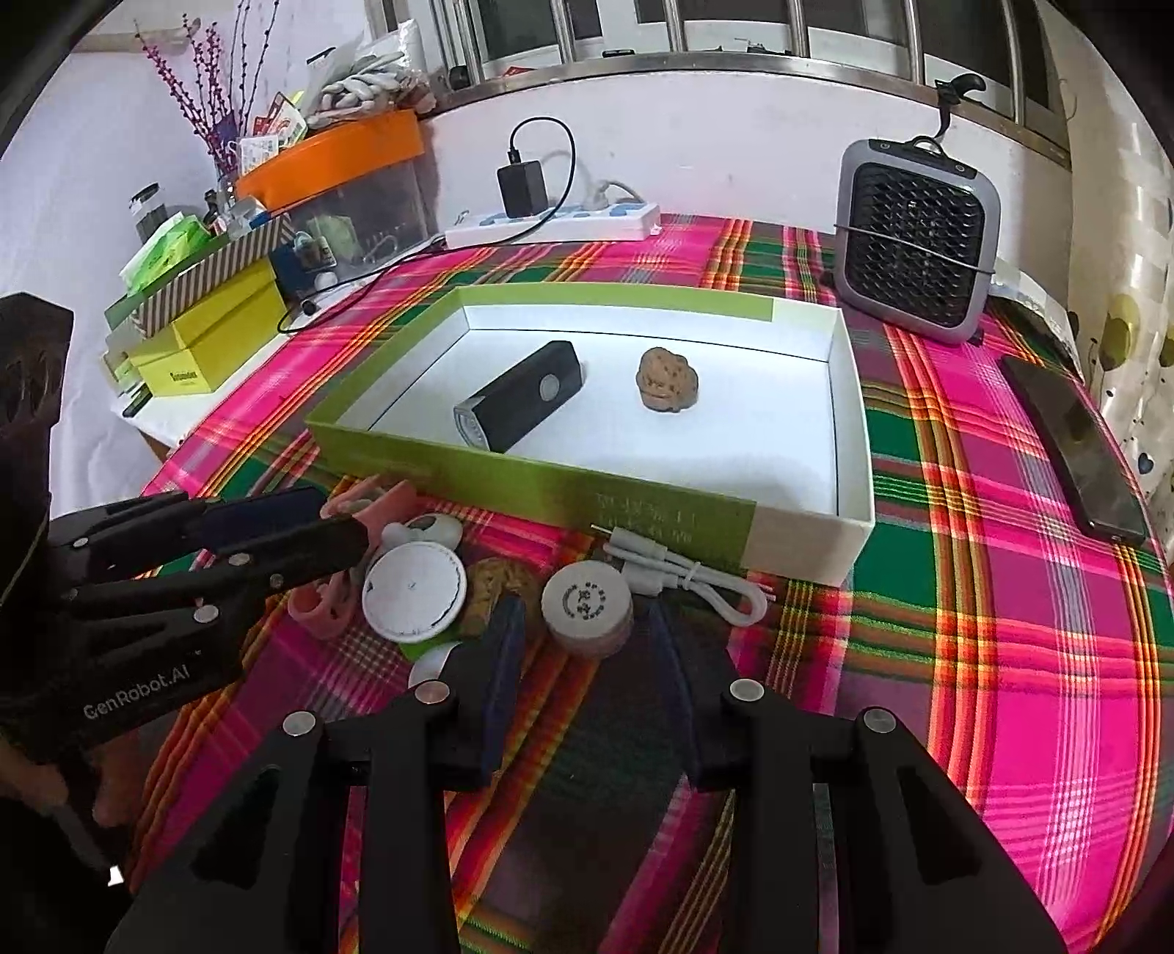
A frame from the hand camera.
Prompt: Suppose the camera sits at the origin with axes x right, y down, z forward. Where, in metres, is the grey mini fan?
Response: (0.217, -0.162, 0.198)

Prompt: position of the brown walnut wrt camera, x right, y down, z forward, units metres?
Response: (0.036, -0.050, 0.191)

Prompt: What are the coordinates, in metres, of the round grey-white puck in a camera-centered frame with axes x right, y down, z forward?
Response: (0.001, 0.033, 0.130)

